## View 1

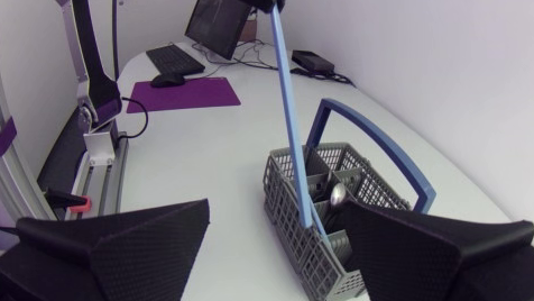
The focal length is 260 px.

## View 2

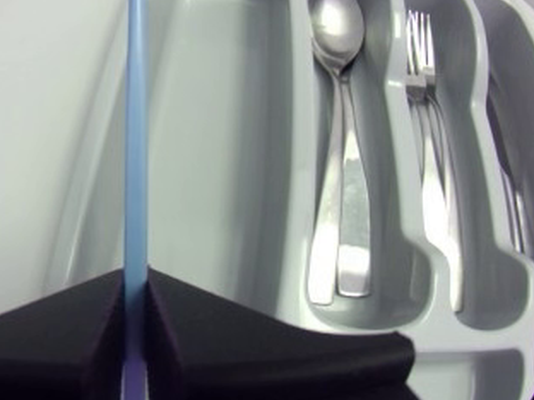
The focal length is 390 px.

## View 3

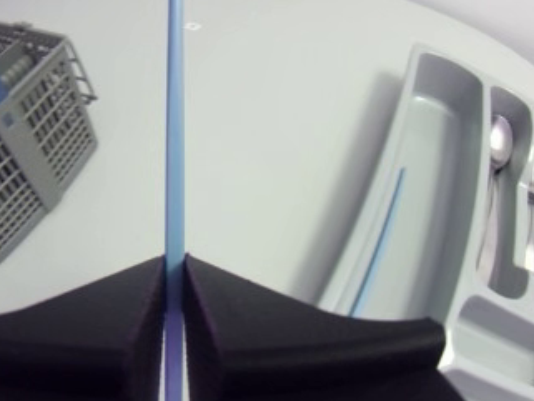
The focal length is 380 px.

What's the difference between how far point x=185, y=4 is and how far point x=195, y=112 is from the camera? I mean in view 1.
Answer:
156 cm
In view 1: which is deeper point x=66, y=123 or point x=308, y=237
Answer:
point x=66, y=123
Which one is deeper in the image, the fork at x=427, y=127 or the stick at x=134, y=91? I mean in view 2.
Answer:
the fork
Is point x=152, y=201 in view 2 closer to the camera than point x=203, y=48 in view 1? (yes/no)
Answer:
yes
